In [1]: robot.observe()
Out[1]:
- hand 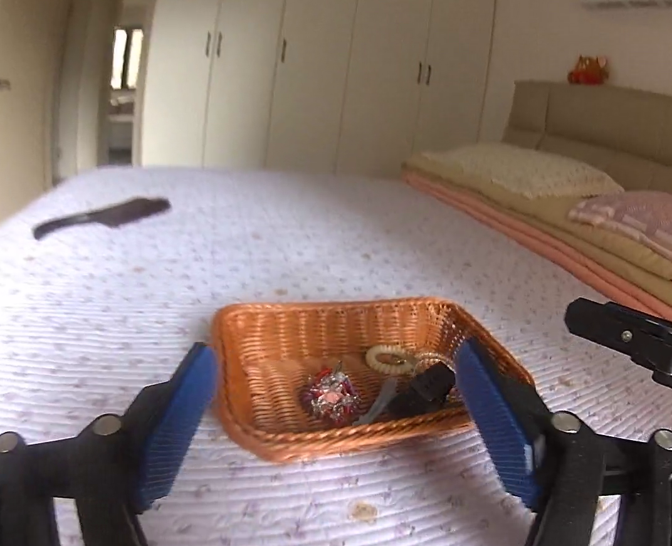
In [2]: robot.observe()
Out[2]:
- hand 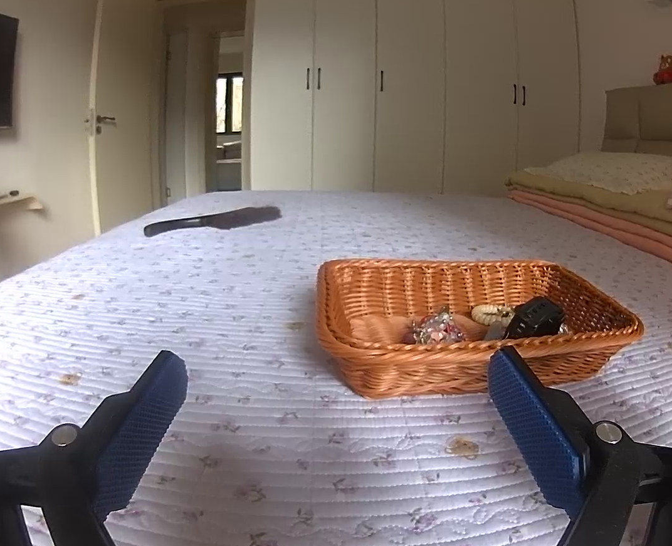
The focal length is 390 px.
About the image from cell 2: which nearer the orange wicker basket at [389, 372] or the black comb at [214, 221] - the orange wicker basket
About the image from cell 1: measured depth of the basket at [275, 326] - 40.4 cm
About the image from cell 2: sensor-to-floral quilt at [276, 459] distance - 22.0 cm
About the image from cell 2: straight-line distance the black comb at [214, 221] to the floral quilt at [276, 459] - 69.4 cm
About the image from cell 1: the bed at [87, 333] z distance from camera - 38.3 cm
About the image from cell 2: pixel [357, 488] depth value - 20.0 cm
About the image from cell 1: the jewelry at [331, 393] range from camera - 33.2 cm
